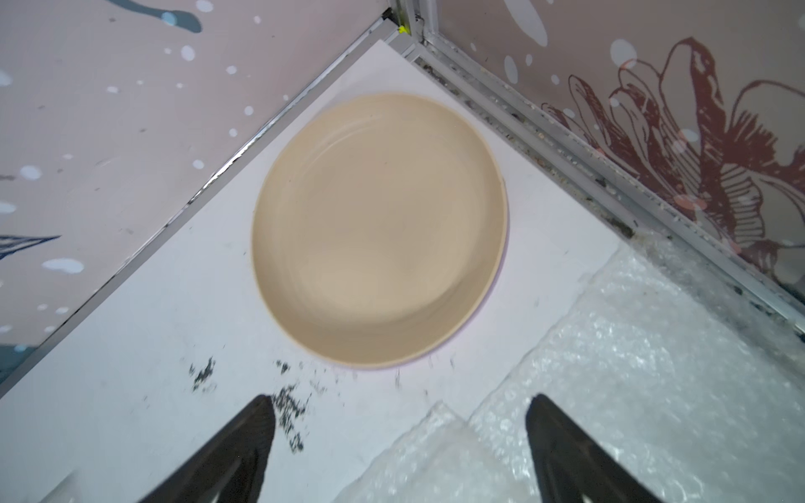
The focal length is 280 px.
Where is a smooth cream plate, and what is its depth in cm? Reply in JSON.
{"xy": [378, 230], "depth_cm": 22.4}
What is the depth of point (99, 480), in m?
0.253
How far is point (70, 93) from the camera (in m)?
0.220
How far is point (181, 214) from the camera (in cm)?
32.5
